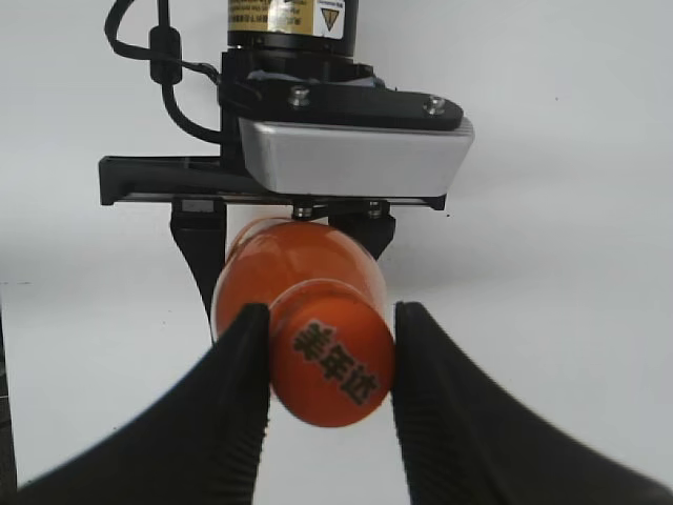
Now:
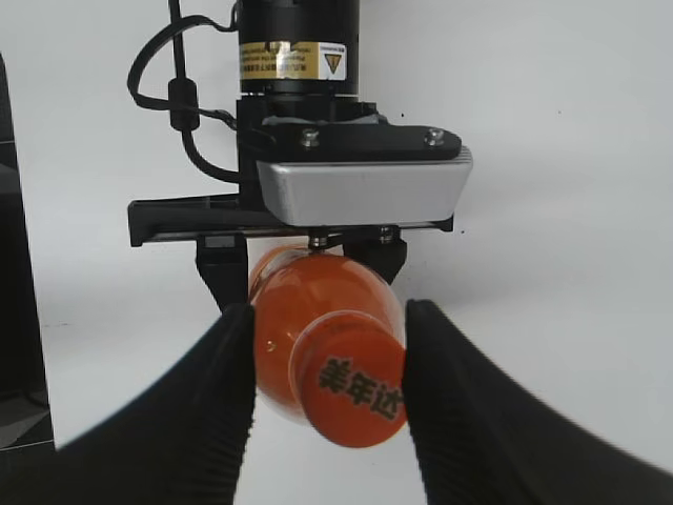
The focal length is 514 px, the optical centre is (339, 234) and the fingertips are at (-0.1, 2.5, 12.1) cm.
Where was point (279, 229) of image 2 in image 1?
[261, 197]
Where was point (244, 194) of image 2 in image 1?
[225, 155]
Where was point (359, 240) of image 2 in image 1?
[345, 213]
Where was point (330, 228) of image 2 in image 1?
[316, 198]
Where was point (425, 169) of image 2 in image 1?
[423, 139]
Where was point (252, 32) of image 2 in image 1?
out of view
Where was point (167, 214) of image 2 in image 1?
[142, 172]
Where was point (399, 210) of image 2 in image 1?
[391, 182]
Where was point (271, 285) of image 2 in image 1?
[248, 251]
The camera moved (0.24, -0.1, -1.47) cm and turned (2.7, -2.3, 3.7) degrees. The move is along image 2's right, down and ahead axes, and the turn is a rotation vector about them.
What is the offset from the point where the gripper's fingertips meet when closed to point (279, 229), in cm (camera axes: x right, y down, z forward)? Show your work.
Match in image 1: (261, 197)
Lens distortion: small
With the camera's turn undone = (261, 197) rotated by (-2.7, 2.3, -3.7) degrees = (281, 226)
Shift in y = 226 - 229 = -3 px, too small to triangulate
Depth by eye ~ 24.5 cm
Right of the camera = (x - centre x) * depth / focal length = (279 - 339) * 24.5 / 514 = -2.9 cm
Down from the camera = (y - centre y) * depth / focal length = (229 - 234) * 24.5 / 514 = -0.2 cm
Offset = (right, down, depth) - fingertips = (-2.9, -0.2, 24.5) - (-0.1, 2.5, 12.1) = (-2.8, -2.7, 12.4) cm
Between the fingers? no
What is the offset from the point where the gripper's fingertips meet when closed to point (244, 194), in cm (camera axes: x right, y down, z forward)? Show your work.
Match in image 1: (225, 155)
Lens distortion: small
With the camera's turn undone = (225, 155) rotated by (-2.7, 2.3, -3.7) degrees = (243, 187)
Shift in y = 187 - 194 = -7 px, too small to triangulate
Depth by eye ~ 23.4 cm
Right of the camera = (x - centre x) * depth / focal length = (244 - 339) * 23.4 / 514 = -4.3 cm
Down from the camera = (y - centre y) * depth / focal length = (194 - 234) * 23.4 / 514 = -1.8 cm
Offset = (right, down, depth) - fingertips = (-4.3, -1.8, 23.4) - (-0.1, 2.5, 12.1) = (-4.2, -4.3, 11.3) cm
Between the fingers? no
